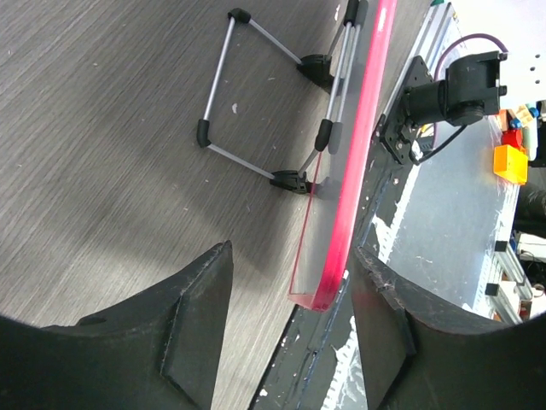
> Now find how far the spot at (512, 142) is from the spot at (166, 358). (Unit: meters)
1.038
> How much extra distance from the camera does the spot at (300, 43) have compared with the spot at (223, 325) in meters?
0.317
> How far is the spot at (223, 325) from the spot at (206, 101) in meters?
0.277
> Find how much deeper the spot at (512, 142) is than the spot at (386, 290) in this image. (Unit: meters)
0.791
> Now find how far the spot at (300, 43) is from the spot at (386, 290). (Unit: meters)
0.414
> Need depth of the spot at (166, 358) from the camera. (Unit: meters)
0.073
